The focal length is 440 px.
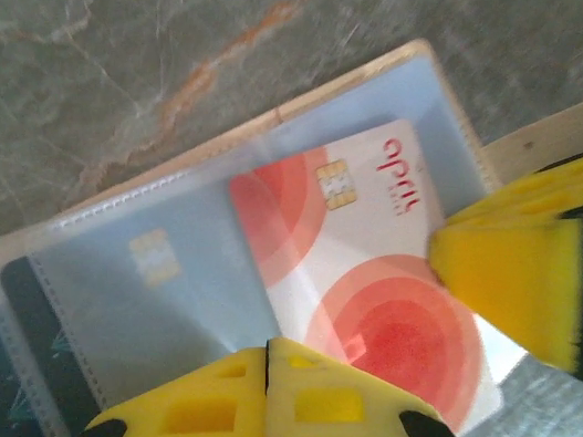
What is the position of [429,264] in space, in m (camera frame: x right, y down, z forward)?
(0.038, 0.013, 0.122)

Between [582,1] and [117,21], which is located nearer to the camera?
[117,21]

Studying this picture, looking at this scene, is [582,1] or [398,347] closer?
[398,347]

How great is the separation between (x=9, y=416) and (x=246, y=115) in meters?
0.085

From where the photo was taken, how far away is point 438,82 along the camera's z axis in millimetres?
135

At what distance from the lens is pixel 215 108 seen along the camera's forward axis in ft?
0.362

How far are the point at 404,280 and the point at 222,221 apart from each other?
2.02 inches

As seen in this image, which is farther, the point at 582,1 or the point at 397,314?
the point at 582,1

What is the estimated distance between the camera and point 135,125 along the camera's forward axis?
0.333 feet

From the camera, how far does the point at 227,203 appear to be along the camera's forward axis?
0.103 m

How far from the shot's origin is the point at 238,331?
0.100 m

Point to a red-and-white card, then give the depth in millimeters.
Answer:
[363,269], 114 millimeters

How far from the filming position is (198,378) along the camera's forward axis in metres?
0.074

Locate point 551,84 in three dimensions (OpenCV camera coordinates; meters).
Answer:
(0.100, -0.051, 0.169)

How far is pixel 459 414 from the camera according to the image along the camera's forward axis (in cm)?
12.1

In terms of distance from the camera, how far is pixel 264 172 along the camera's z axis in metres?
0.107

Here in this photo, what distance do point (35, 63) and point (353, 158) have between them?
0.260 feet

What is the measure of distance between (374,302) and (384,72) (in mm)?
66

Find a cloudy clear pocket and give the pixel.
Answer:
(142,269)
